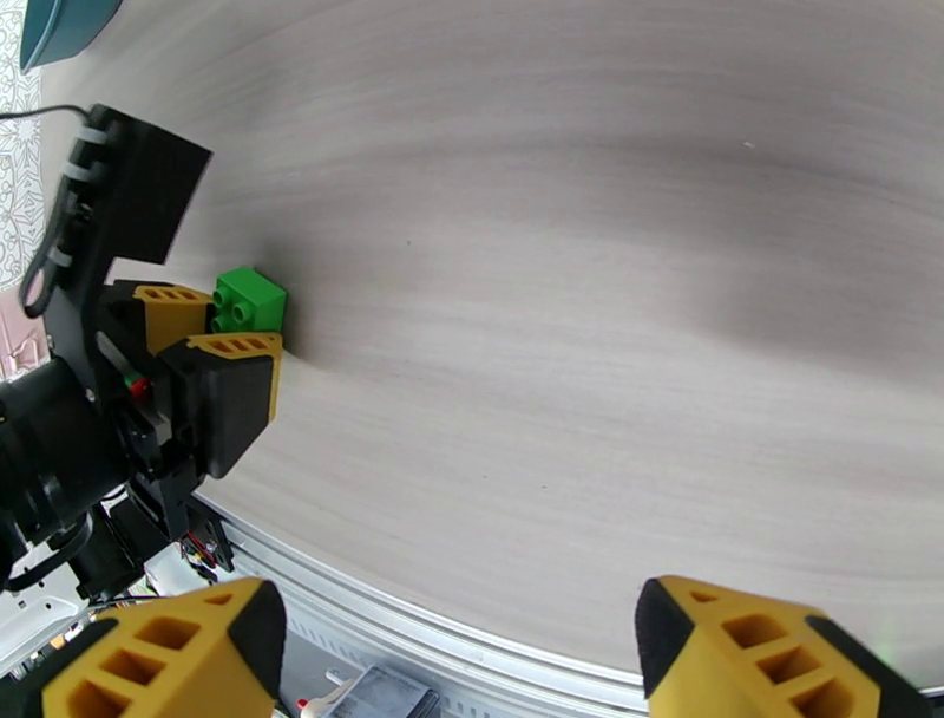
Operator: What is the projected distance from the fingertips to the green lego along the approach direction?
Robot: 0.138 m.
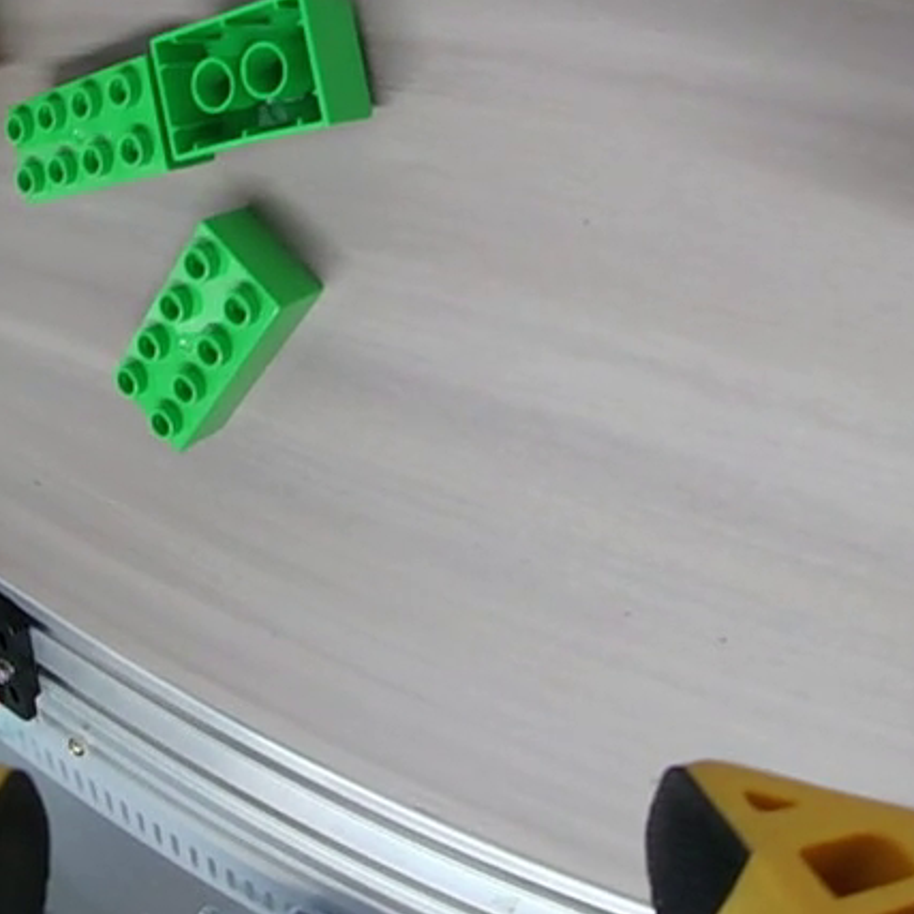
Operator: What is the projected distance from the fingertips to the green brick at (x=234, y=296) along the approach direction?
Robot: 0.146 m.
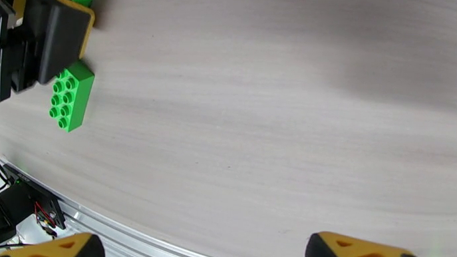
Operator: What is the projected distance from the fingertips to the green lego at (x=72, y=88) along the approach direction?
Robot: 0.140 m.
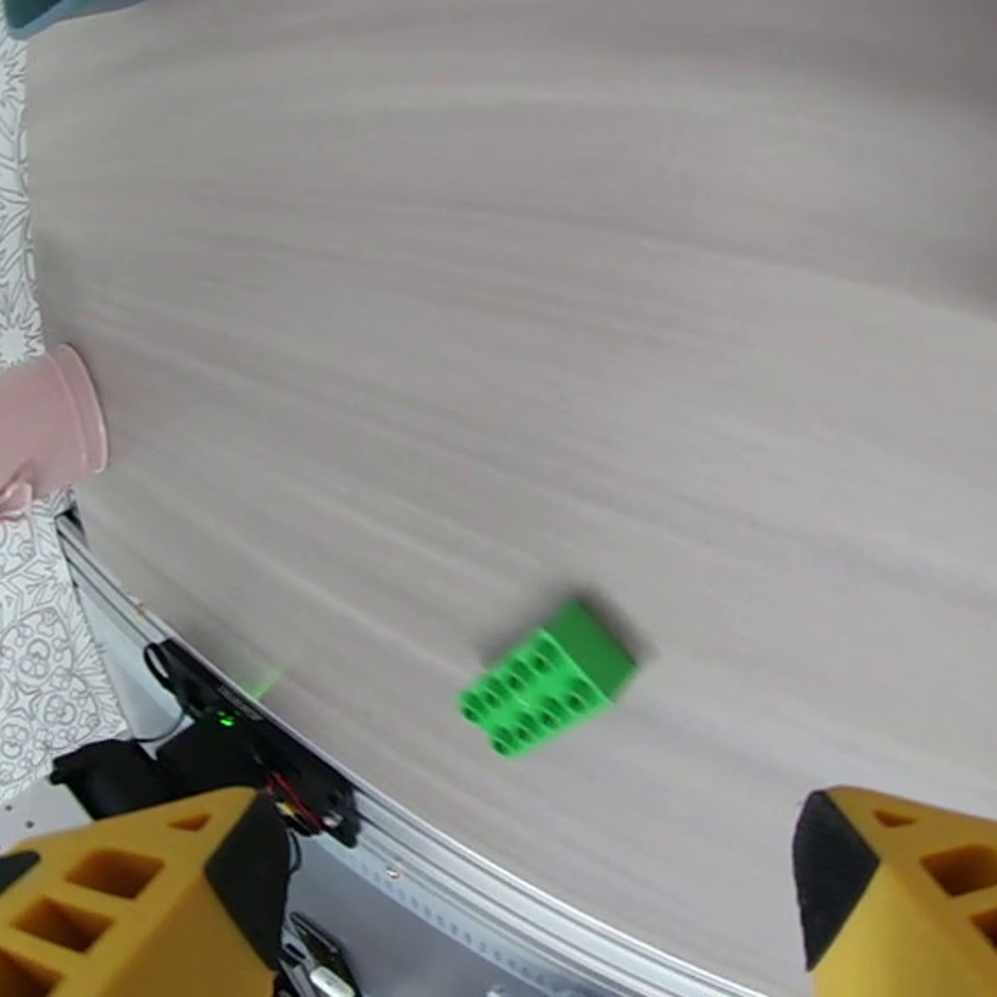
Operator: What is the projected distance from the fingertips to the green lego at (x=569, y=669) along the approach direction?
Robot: 0.111 m.
